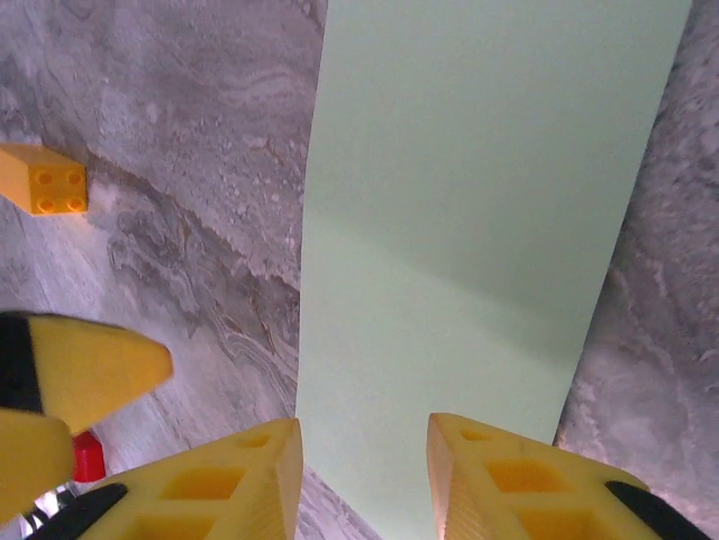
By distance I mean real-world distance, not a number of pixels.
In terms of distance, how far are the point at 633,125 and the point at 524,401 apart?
2.98 inches

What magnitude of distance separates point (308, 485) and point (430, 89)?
167 millimetres

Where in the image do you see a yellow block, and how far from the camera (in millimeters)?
(45, 180), 267 millimeters

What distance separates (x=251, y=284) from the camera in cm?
19.3

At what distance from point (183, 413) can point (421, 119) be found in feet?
0.713

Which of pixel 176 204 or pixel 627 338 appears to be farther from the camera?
pixel 176 204

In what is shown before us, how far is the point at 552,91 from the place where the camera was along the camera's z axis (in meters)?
0.106

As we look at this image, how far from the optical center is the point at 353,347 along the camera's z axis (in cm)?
16.1

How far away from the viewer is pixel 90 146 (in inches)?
10.75

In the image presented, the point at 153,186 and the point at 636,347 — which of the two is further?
the point at 153,186

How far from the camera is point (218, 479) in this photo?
0.234ft

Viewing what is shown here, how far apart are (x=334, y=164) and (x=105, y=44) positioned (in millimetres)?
181

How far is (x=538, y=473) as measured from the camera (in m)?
0.070

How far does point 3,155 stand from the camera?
28.2cm

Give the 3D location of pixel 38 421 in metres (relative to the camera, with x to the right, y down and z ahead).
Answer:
(-0.077, 0.036, 0.103)

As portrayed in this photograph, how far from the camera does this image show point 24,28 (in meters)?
0.307

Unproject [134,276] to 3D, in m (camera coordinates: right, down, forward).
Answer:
(-0.138, 0.003, 0.265)

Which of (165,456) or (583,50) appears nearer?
(583,50)

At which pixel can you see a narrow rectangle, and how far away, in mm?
(472,191), 123 mm
